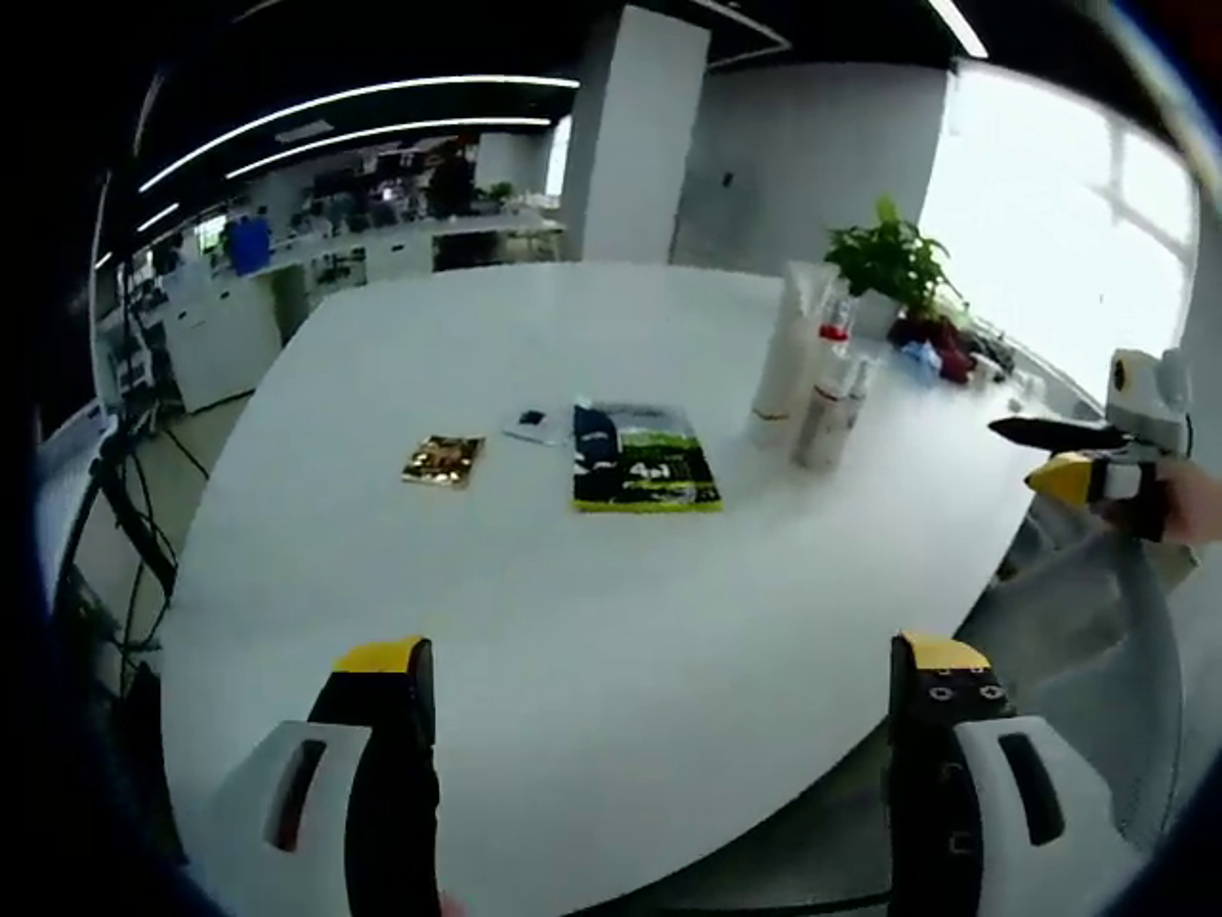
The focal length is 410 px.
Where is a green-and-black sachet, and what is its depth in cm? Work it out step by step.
Position in the image: (644, 459)
Endpoints: (575, 457), (705, 457)
Size in the image = 705 - 575 = 130 px
Real size ≈ 11.6 cm
Distance from the camera = focal length × real size / size in the image = 410 × 11.6 / 130 = 36.6 cm
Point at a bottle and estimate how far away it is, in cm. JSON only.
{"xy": [827, 388], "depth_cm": 33.4}
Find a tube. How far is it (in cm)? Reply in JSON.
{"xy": [785, 346], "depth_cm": 33.8}
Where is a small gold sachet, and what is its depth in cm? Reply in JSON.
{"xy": [443, 459], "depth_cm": 31.2}
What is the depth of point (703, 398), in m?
0.465
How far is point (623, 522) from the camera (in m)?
0.293
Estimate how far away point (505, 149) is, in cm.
397.3
